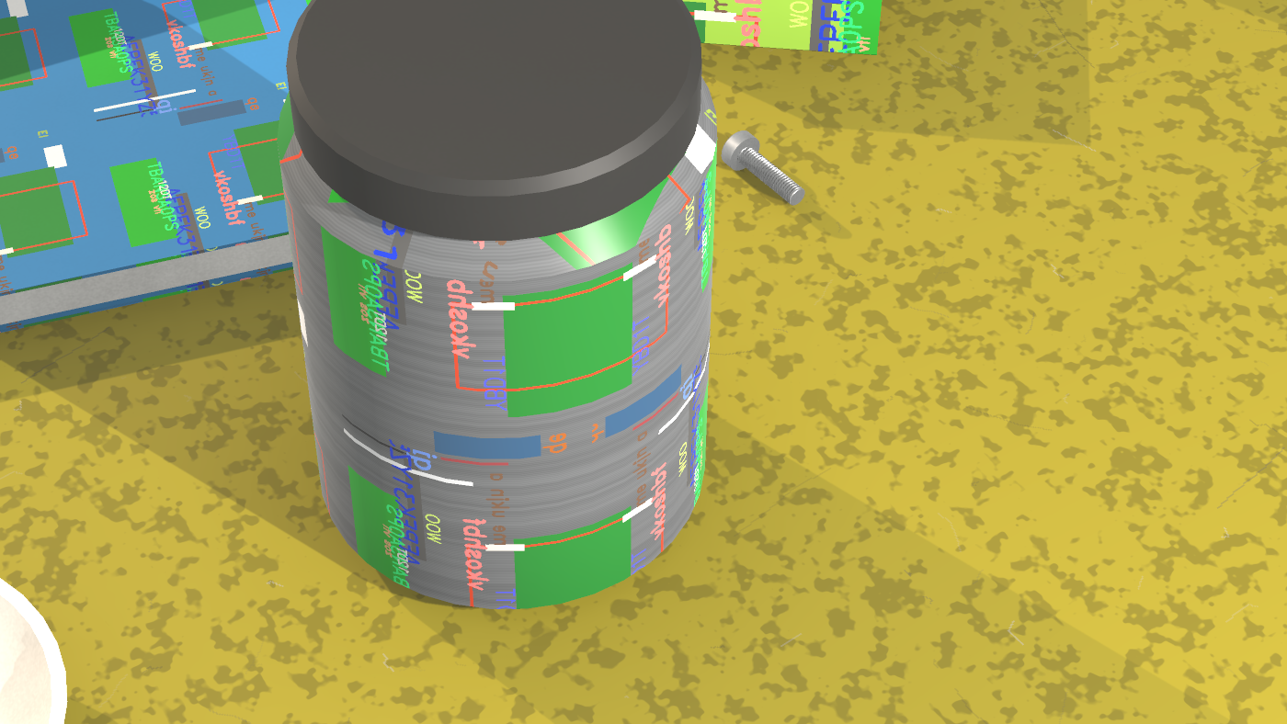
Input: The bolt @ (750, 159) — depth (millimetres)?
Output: 642
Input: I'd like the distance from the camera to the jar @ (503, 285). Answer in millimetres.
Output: 479
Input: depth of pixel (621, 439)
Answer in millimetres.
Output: 521
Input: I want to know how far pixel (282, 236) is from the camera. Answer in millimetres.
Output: 618
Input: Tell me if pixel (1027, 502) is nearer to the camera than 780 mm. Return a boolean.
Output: True
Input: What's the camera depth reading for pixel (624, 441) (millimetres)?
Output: 522
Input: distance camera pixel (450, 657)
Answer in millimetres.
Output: 547
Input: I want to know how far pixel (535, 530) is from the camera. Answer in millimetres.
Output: 531
